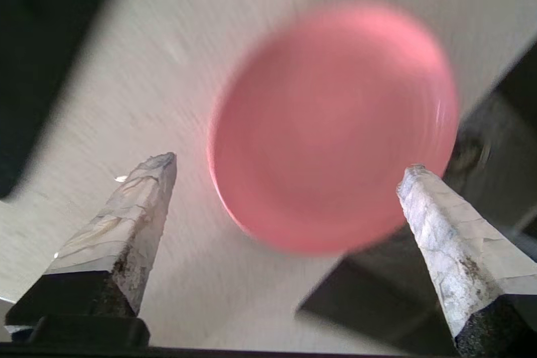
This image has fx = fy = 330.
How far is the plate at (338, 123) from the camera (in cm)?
26.8
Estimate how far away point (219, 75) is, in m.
0.24
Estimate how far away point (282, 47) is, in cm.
24.5
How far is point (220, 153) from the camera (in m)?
0.27
